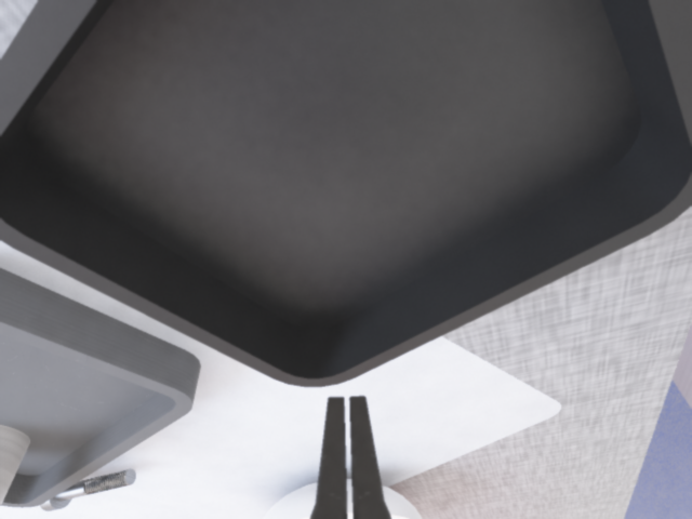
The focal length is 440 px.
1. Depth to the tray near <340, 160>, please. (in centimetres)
13.4 cm, roughly.
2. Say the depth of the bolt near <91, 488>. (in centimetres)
The bolt near <91, 488> sits about 28.1 cm away.
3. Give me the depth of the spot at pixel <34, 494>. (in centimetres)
27.4 cm or so.
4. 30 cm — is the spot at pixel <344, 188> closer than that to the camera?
yes
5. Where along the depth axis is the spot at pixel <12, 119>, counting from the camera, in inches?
It's about 3.7 in away.
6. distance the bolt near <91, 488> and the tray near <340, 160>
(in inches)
Close to 11.2 in.
